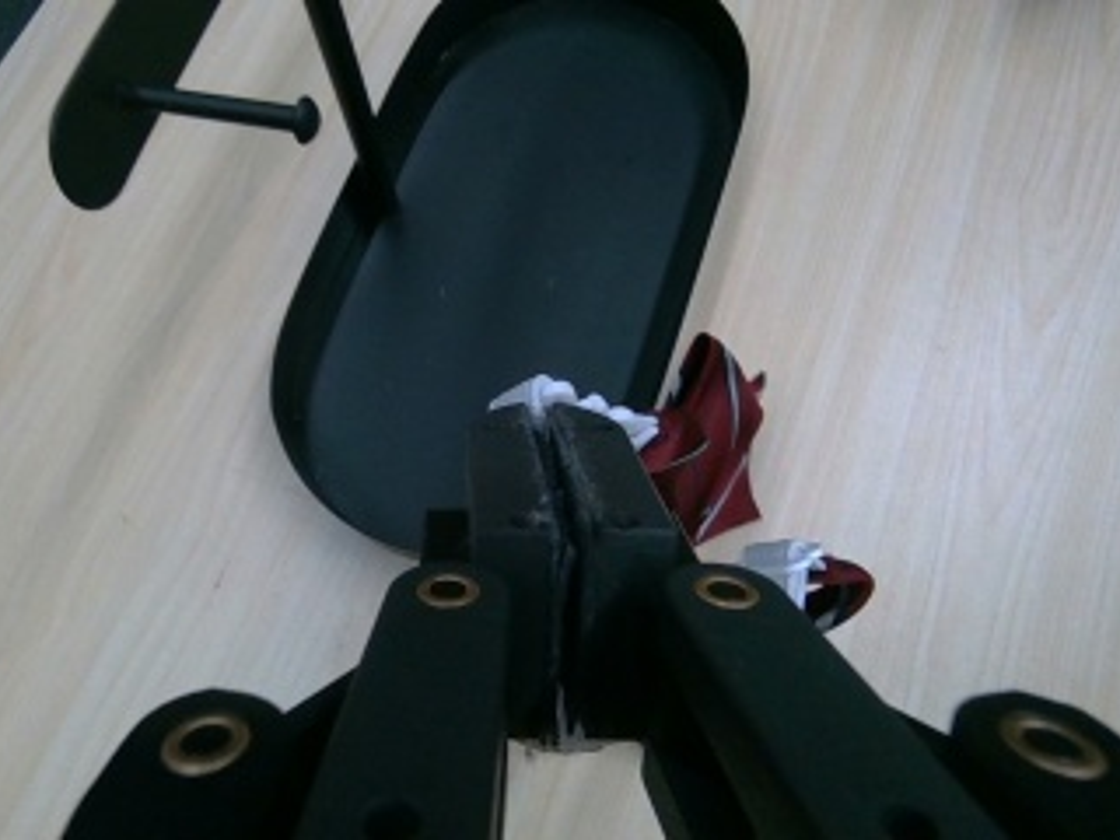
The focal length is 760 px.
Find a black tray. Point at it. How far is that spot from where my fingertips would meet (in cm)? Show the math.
Where the fingertips would meet: at (541, 463), depth ≈ 11.2 cm
Black tray: at (561, 113), depth ≈ 36.1 cm
Forward = object depth - fingertip depth = 36.1 - 11.2 = 24.9 cm
Right of the fingertips ≈ 3.4 cm
Down from the fingertips ≈ -15.2 cm
Total distance = √(forward² + right² + down²) = √(24.9² + 3.4² + (-15.2)²) = 29.4 cm
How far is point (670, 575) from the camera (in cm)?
7.7
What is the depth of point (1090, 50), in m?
0.348
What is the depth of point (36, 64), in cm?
41.2
